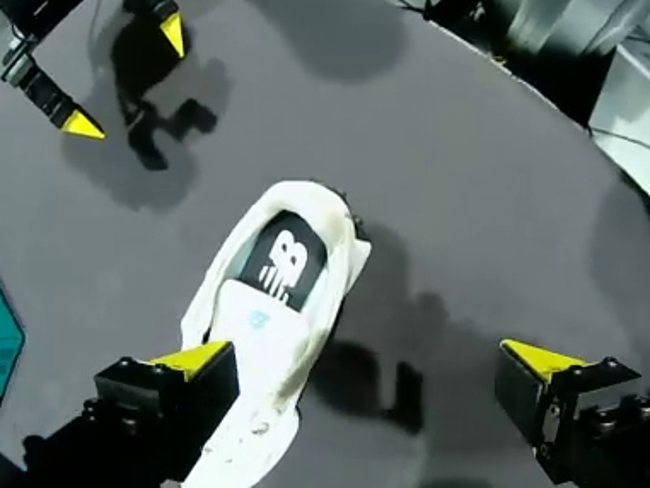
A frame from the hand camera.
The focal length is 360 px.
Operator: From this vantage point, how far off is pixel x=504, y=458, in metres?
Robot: 0.274
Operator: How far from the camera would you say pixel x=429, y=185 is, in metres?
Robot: 0.324
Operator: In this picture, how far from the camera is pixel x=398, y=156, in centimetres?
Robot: 33.1
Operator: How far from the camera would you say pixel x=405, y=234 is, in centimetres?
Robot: 31.8
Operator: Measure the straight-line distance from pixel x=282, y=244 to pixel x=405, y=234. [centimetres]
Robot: 12.4
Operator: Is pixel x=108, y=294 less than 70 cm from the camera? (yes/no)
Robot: Yes
